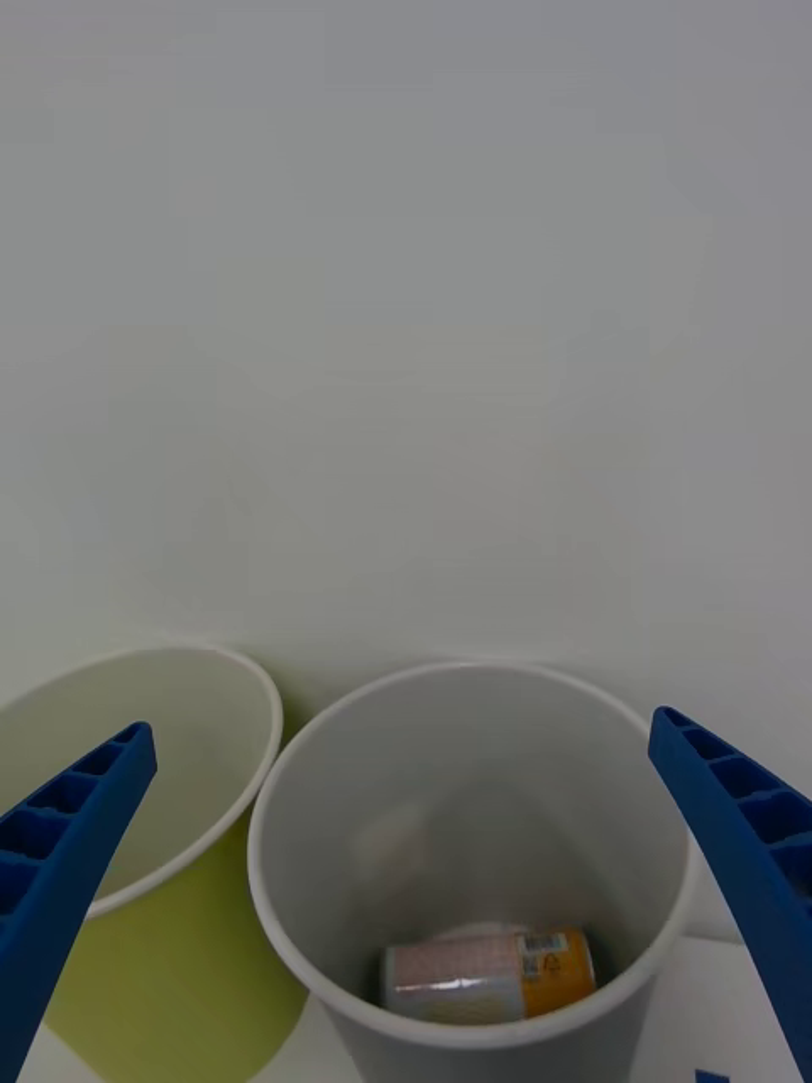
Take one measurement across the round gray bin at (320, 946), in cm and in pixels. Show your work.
Physical span ~ 19.1 cm
Opposite edges: (249, 873), (701, 873)
Span in the image = 701 - 249 = 452 px
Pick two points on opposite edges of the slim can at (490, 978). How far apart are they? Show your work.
Physical span ~ 12.1 cm
Opposite edges: (383, 989), (592, 969)
Span in the image = sqrt((592 - 383)**2 + (989 - 969)**2) = 210 px
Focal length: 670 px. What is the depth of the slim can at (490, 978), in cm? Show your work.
Depth = focal length * physical span / span in the image = 670 * 12.1 / 210 = 38.6 cm
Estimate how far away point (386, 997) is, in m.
0.384
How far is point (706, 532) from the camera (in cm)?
33.3
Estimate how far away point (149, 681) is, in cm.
46.3
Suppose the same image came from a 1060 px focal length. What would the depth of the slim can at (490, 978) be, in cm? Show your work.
Depth = focal length * physical span / span in the image = 1060 * 12.1 / 210 = 61.1 cm
